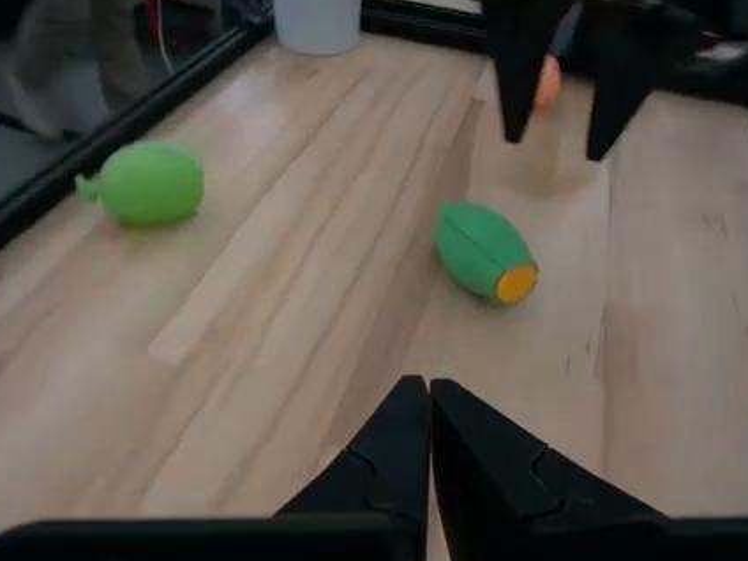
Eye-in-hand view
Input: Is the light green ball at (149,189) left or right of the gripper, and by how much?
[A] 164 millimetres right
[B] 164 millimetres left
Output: B
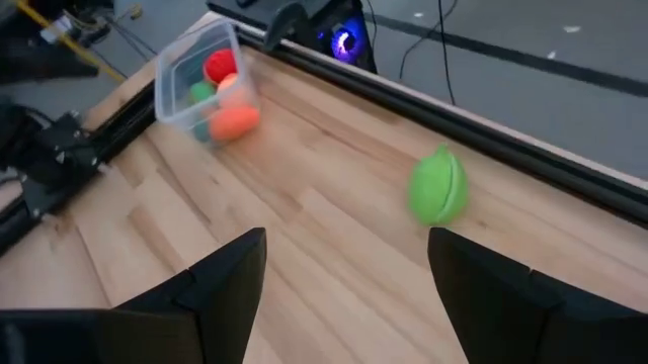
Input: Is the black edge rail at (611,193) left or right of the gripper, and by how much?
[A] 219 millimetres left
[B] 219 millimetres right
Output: B
